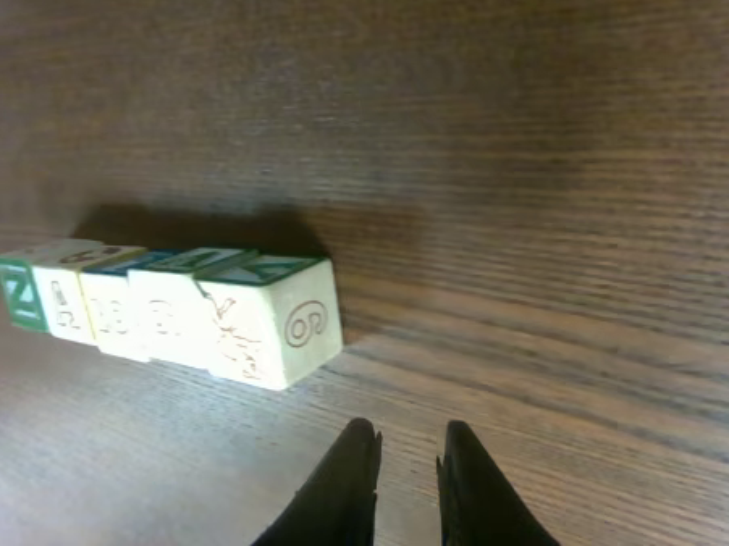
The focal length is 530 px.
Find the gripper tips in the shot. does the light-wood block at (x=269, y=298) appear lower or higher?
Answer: higher
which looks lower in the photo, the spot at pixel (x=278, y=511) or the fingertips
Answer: the spot at pixel (x=278, y=511)
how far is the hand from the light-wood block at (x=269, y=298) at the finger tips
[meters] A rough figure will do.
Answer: 0.06
